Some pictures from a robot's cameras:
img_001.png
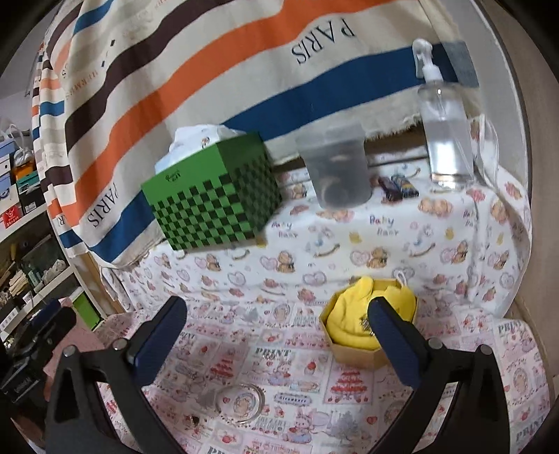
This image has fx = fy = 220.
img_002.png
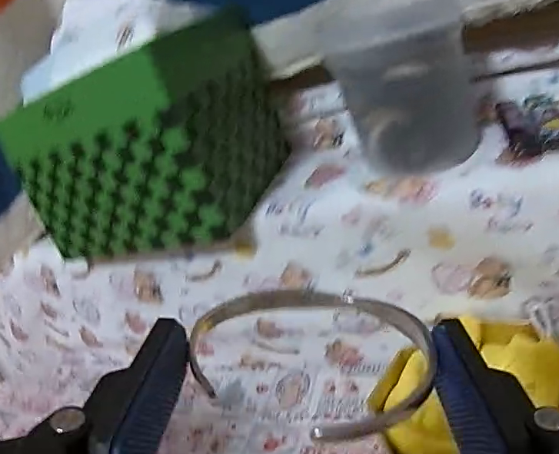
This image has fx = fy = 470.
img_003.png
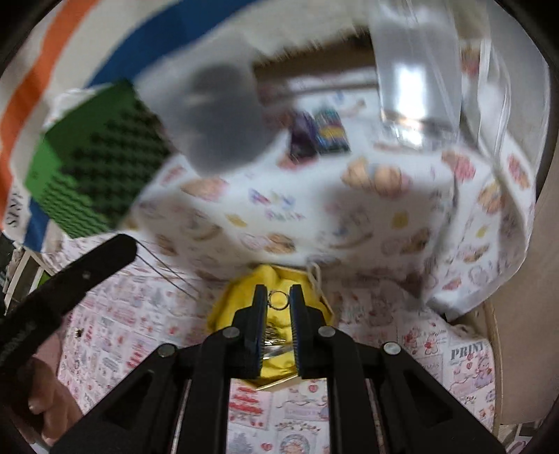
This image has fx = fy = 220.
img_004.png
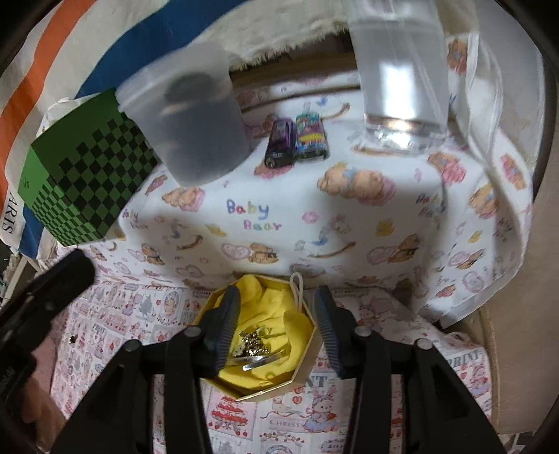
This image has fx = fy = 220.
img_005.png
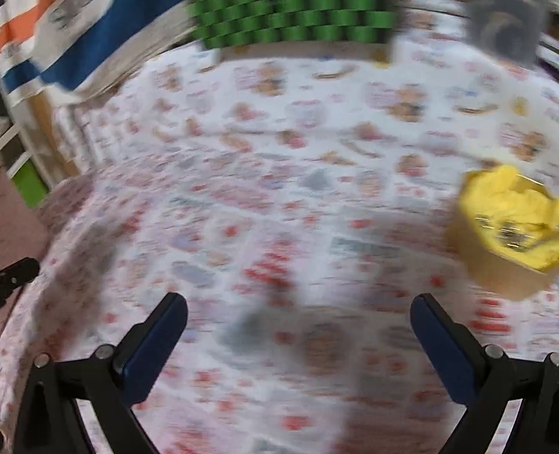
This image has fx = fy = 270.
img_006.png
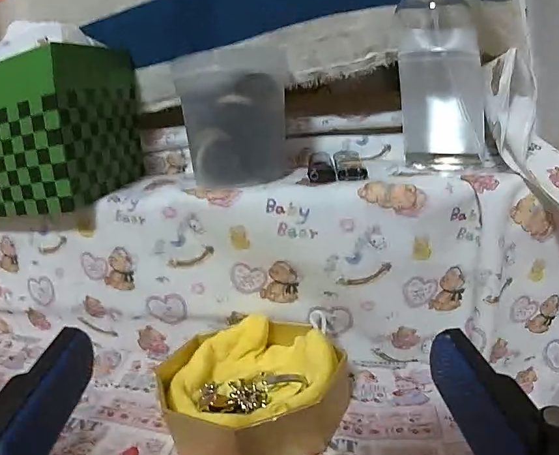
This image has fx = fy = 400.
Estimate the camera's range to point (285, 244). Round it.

Roughly 0.28m from the viewpoint.

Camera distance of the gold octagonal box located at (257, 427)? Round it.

It's about 0.19m away.

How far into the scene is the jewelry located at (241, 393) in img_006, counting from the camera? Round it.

Its depth is about 0.25m.

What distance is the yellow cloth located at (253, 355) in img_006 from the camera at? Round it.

I'd say 0.29m.

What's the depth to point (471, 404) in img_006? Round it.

Approximately 0.08m.

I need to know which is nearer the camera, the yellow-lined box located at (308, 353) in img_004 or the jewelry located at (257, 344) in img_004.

The yellow-lined box, it seems.

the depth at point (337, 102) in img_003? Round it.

Point (337, 102) in img_003 sits about 0.18m away.

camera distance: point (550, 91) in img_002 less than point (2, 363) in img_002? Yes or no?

yes

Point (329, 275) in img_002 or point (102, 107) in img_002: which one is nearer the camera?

point (102, 107) in img_002

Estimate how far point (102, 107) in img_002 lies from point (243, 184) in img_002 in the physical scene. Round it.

0.11m or so.

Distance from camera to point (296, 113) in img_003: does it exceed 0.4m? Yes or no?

no

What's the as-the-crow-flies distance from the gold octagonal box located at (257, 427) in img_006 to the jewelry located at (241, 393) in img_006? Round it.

Estimated: 0.07m.

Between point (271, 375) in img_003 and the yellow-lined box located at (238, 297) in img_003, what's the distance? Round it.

Somewhere around 0.09m.

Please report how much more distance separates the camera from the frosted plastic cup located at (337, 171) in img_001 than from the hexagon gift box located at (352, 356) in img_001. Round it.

Around 0.05m deeper.

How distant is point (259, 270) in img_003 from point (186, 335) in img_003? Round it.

Somewhere around 0.13m.

